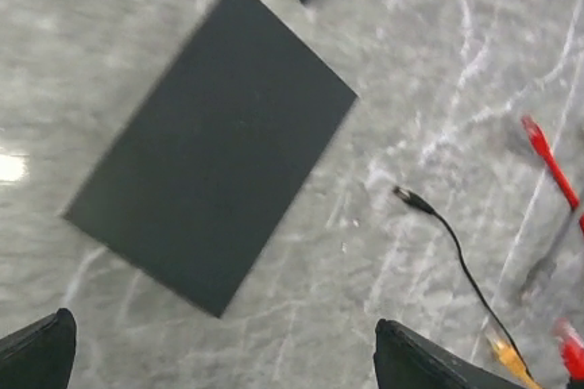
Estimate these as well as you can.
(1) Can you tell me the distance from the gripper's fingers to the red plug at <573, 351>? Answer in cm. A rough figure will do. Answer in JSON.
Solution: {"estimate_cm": 23}
